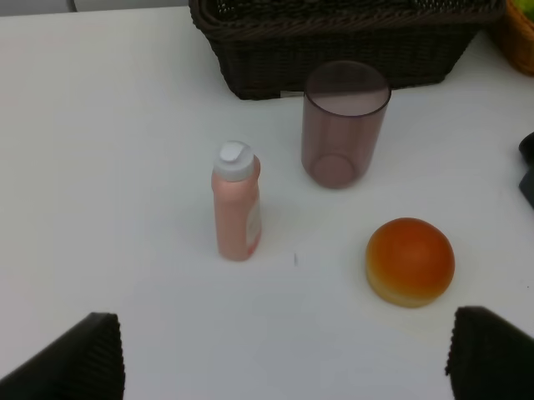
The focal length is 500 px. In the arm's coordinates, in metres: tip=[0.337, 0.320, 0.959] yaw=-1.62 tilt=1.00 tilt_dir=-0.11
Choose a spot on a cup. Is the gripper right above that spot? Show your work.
Cup: at (345, 124)
Spot straight below the gripper: below the image
Offset right in the image ≈ 0.070 m
Offset up in the image ≈ 0.221 m
Image right, in the arm's axes = (cos(yaw), sin(yaw)) = (cos(-1.62), sin(-1.62)) = (-0.049, -0.999)
Image up, in the arm's axes = (-sin(yaw), cos(yaw)) = (0.999, -0.049)
Move = offset right × image right + offset up × image up = 0.070 × (-0.049, -0.999) + 0.221 × (0.999, -0.049) = (0.217, -0.081) m
New position = tip + move = (0.337, 0.320) + (0.217, -0.081) = (0.554, 0.239) m
Length of the move = √(0.217² + (-0.081)²) = 0.232 m
Lined up (within 0.02 m)? 0.232 ≥ 0.02, so no
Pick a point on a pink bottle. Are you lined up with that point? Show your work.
Pink bottle: at (236, 204)
Spot straight below the gripper: below the image
Offset right in the image ≈ -0.011 m
Offset up in the image ≈ 0.153 m
Image right, in the arm's axes = (cos(yaw), sin(yaw)) = (cos(-1.62), sin(-1.62)) = (-0.049, -0.999)
Image up, in the arm's axes = (-sin(yaw), cos(yaw)) = (0.999, -0.049)
Move = offset right × image right + offset up × image up = -0.011 × (-0.049, -0.999) + 0.153 × (0.999, -0.049) = (0.153, 0.003) m
New position = tip + move = (0.337, 0.320) + (0.153, 0.003) = (0.490, 0.323) m
Length of the move = √(0.153² + 0.003²) = 0.153 m
Lined up (within 0.02 m)? 0.153 ≥ 0.02, so no
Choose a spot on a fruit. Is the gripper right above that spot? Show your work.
Fruit: at (410, 262)
Spot straight below the gripper: below the image
Offset right in the image ≈ 0.118 m
Offset up in the image ≈ 0.126 m
Image right, in the arm's axes = (cos(yaw), sin(yaw)) = (cos(-1.62), sin(-1.62)) = (-0.049, -0.999)
Image up, in the arm's axes = (-sin(yaw), cos(yaw)) = (0.999, -0.049)
Move = offset right × image right + offset up × image up = 0.118 × (-0.049, -0.999) + 0.126 × (0.999, -0.049) = (0.120, -0.124) m
New position = tip + move = (0.337, 0.320) + (0.120, -0.124) = (0.457, 0.196) m
Length of the move = √(0.120² + (-0.124)²) = 0.173 m
Lined up (within 0.02 m)? 0.173 ≥ 0.02, so no
